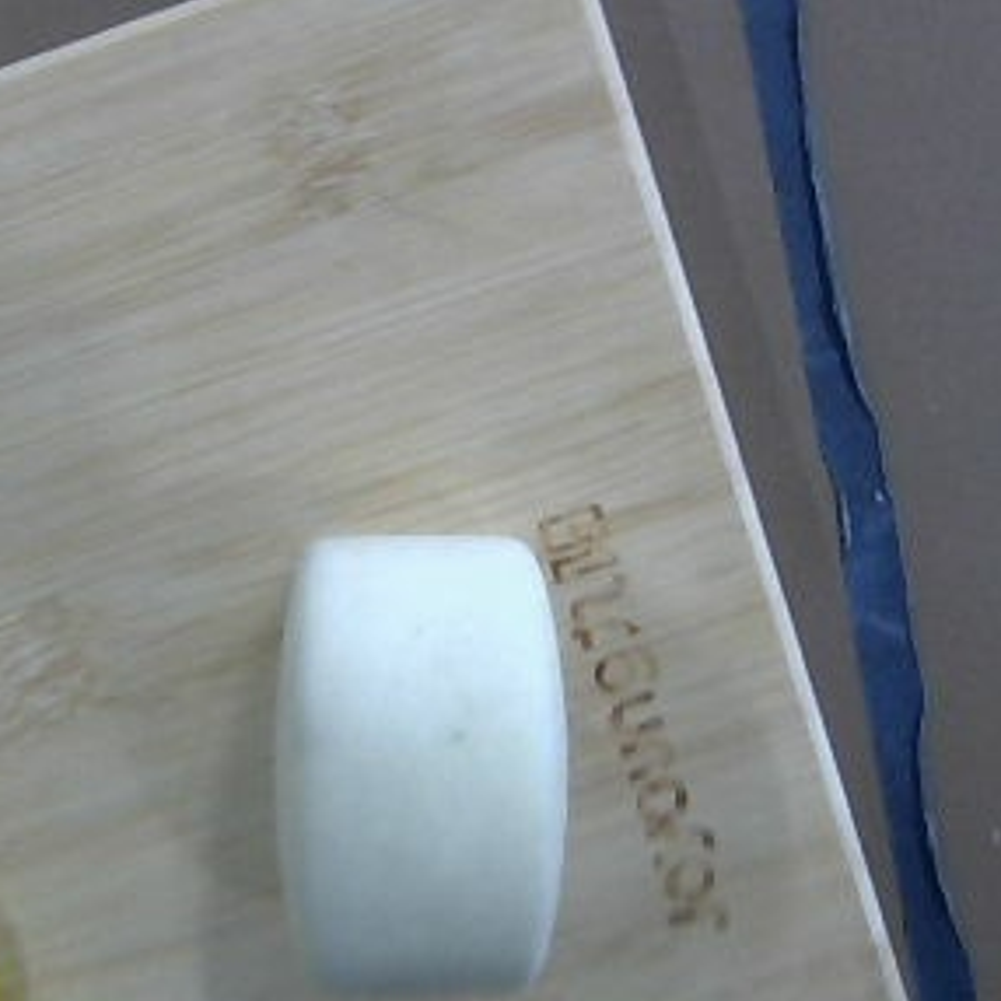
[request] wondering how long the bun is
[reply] 6 cm
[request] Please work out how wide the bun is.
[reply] 4 cm
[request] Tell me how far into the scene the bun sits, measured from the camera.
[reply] 20 cm
